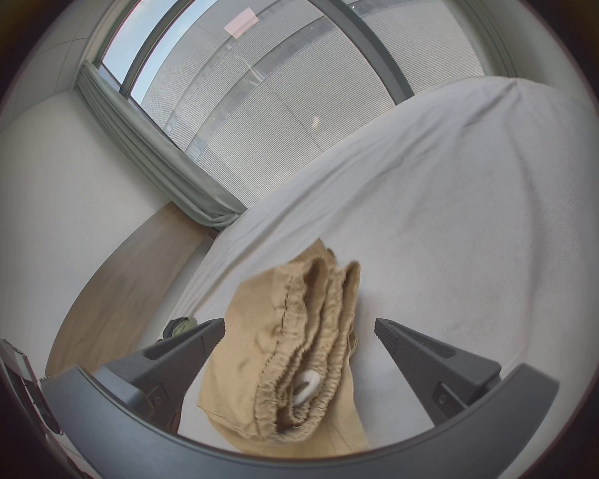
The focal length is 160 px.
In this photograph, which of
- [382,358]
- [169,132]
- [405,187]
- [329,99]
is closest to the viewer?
[382,358]

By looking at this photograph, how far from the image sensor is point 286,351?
4.02 inches

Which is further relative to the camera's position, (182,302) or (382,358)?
(182,302)

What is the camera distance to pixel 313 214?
36.2 cm

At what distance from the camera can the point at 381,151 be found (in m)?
0.356

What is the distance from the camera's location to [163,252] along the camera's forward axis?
2.741ft

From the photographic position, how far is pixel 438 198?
16.1 centimetres

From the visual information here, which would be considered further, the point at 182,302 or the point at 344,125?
the point at 344,125

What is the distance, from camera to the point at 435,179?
18.1 cm

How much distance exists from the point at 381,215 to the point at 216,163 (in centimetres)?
124.1

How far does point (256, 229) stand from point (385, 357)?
1.843ft

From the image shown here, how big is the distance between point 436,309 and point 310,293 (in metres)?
0.108

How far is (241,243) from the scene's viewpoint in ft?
1.966

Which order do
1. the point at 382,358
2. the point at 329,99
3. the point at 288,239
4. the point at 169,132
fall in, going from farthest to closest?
the point at 169,132
the point at 329,99
the point at 288,239
the point at 382,358

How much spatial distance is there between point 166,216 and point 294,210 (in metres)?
1.050

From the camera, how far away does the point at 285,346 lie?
0.106 metres

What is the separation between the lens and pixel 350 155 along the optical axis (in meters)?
0.490

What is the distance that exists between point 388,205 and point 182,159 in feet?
4.149

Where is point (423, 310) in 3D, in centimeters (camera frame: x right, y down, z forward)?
(10.3, 5.9, 10.8)

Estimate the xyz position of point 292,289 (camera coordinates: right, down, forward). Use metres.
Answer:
(-0.006, 0.044, 0.138)

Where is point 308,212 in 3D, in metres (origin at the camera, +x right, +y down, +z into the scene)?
(0.022, -0.065, 0.384)

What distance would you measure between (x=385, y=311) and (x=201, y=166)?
1413mm

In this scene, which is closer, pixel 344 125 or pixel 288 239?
pixel 288 239
